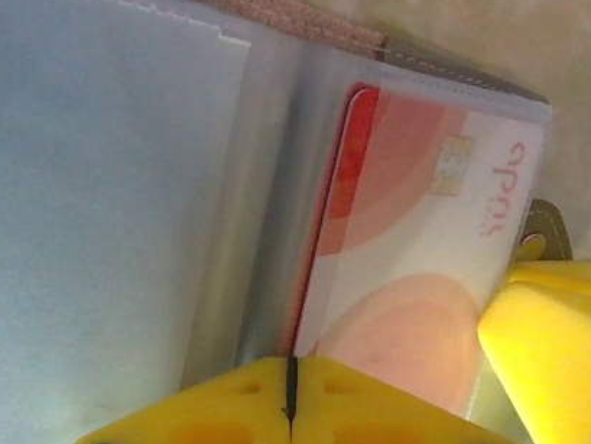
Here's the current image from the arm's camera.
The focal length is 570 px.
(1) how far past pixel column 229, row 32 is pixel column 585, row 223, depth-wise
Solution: 9.2 centimetres
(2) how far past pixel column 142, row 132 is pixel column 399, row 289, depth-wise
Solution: 3.8 centimetres
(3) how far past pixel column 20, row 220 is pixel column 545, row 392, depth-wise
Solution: 4.6 centimetres
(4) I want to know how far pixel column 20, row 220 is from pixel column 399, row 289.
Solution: 6.9 centimetres
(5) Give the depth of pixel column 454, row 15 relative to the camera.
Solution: 10.8 centimetres
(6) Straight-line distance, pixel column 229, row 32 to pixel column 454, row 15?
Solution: 5.4 centimetres
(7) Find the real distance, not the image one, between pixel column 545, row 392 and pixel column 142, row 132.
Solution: 9.0 centimetres
